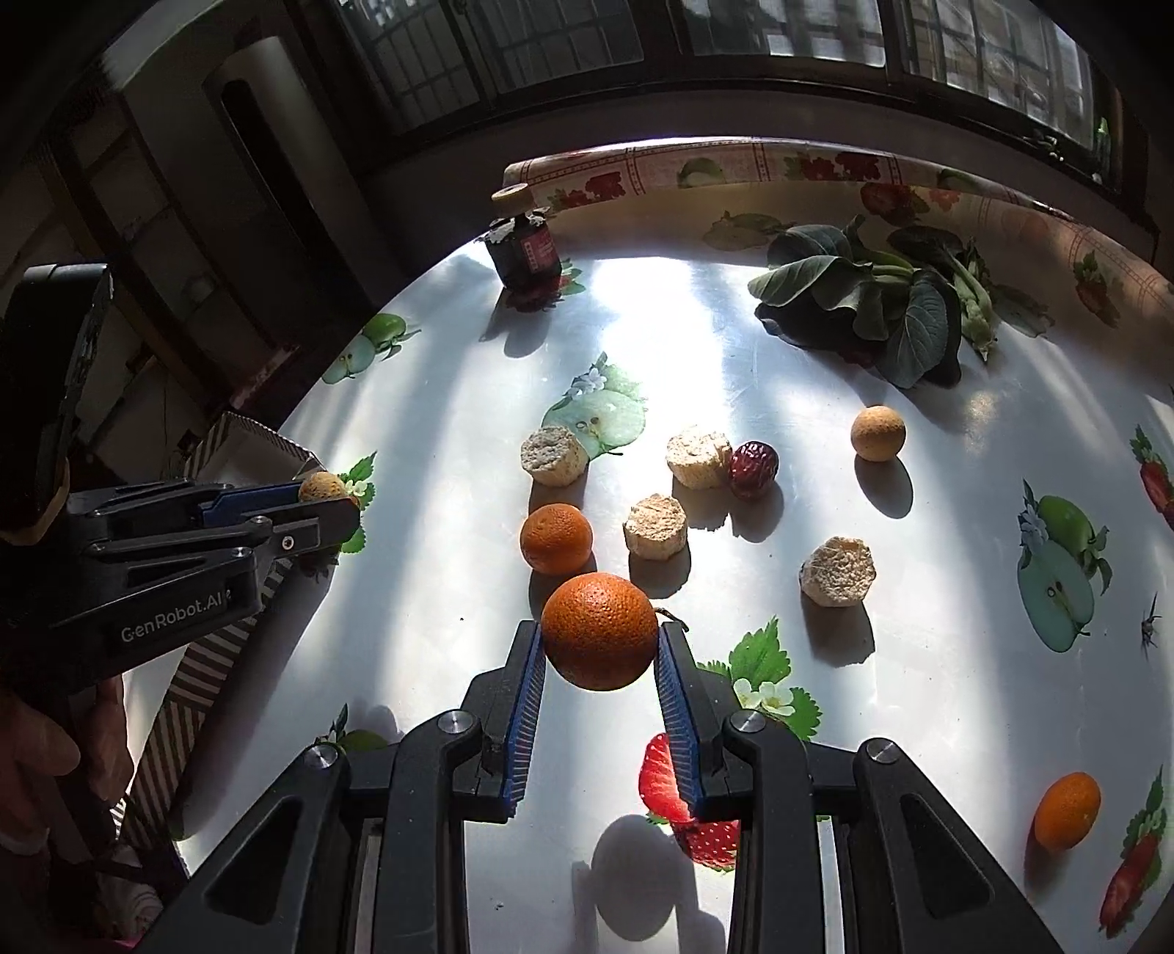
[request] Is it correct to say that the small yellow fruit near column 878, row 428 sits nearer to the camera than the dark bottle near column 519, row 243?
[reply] Yes
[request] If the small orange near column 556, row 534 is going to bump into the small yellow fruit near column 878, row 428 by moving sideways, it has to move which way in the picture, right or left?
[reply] Right
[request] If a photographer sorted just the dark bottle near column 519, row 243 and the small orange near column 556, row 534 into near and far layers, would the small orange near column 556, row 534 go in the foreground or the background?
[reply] The foreground
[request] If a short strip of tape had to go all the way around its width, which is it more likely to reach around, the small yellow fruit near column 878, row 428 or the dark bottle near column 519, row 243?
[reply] The small yellow fruit
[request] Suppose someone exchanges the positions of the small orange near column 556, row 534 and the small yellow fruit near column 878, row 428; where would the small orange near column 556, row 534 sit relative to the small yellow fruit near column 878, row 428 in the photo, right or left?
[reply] Right
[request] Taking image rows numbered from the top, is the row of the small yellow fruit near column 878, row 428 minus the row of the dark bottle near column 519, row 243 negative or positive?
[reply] Positive
